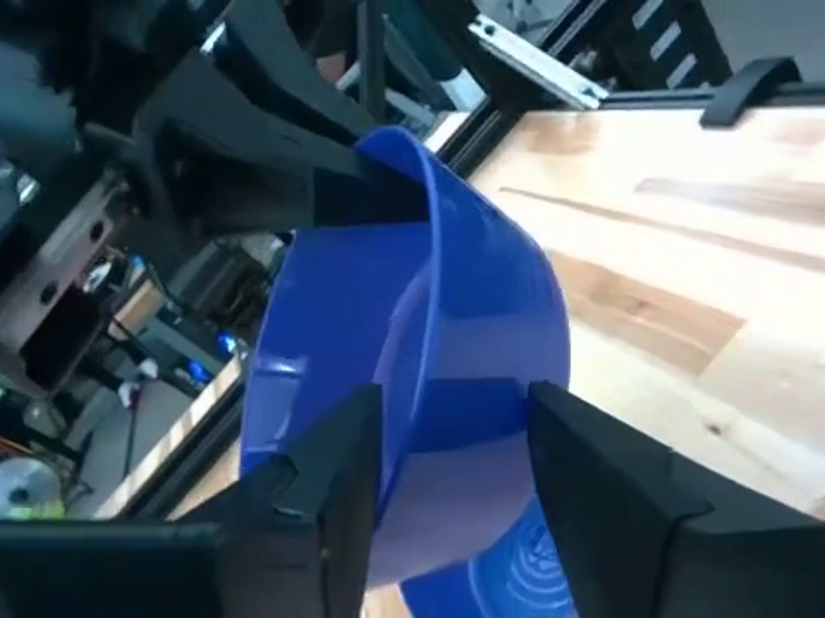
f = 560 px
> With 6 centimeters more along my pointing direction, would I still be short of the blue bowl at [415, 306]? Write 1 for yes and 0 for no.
1
